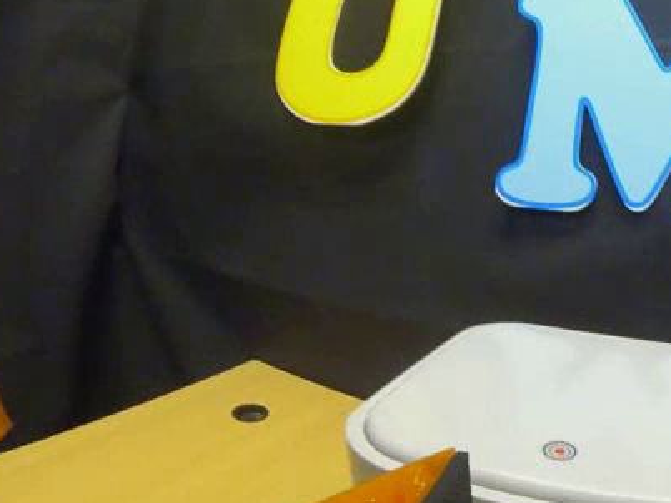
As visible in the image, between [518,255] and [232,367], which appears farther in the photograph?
[232,367]

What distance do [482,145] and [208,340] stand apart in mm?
666

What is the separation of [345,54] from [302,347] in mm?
482

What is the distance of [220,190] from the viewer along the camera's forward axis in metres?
0.846

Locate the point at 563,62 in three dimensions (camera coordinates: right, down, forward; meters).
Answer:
(0.219, -0.223, 0.476)

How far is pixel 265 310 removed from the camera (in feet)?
2.771

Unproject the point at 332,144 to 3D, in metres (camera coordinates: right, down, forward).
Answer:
(-0.010, -0.154, 0.688)

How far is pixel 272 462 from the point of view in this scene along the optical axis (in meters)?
0.627

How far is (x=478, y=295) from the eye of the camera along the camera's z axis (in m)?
0.596

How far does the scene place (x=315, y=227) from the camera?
733mm

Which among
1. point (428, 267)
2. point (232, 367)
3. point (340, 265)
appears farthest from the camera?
point (232, 367)

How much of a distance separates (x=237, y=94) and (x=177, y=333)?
511 millimetres

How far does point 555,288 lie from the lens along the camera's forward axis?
535mm

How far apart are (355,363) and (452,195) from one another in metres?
0.323

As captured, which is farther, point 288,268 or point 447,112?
point 288,268

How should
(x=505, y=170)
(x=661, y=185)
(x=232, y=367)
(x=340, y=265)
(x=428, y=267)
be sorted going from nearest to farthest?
(x=661, y=185) → (x=505, y=170) → (x=428, y=267) → (x=340, y=265) → (x=232, y=367)

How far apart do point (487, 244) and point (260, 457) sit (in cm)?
41.8

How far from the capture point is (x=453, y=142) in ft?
1.902

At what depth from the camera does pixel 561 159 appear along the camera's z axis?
489 mm

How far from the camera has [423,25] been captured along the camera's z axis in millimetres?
579

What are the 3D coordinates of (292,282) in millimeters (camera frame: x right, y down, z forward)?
(-66, 50, 783)

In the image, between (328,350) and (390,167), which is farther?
(328,350)

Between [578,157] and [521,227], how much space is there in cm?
10.8
